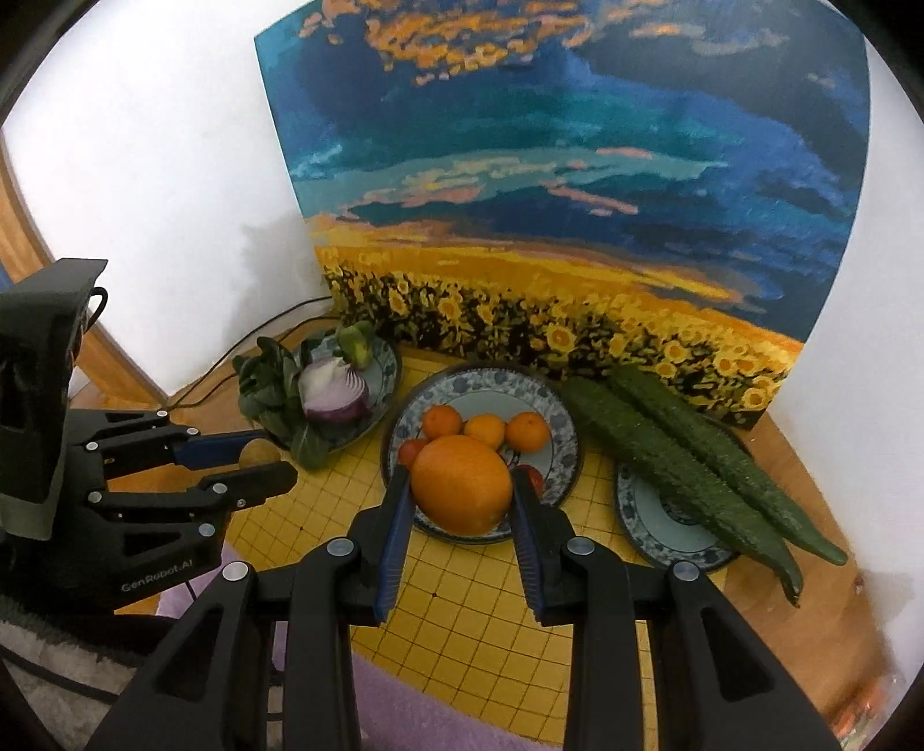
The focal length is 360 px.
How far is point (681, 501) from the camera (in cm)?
21.7
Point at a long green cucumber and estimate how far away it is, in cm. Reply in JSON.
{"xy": [598, 410], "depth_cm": 25.8}
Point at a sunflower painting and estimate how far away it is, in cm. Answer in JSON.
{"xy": [559, 189], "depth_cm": 20.9}
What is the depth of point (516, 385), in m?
0.335
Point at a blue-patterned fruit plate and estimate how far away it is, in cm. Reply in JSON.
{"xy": [505, 392], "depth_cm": 33.6}
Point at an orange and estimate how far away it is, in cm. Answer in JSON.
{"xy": [460, 480], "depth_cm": 10.0}
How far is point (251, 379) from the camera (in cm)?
31.2
